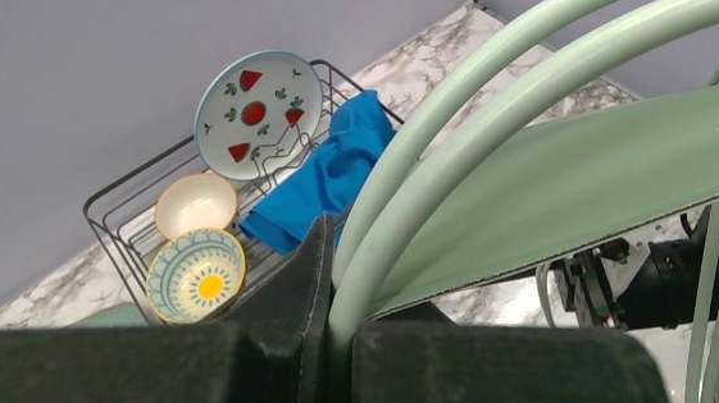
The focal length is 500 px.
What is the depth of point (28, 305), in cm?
69.4
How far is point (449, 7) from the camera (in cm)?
100.8
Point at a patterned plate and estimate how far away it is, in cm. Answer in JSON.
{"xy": [259, 111], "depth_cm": 72.7}
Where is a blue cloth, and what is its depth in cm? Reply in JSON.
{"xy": [327, 183], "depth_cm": 67.3}
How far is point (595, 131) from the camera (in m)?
0.10
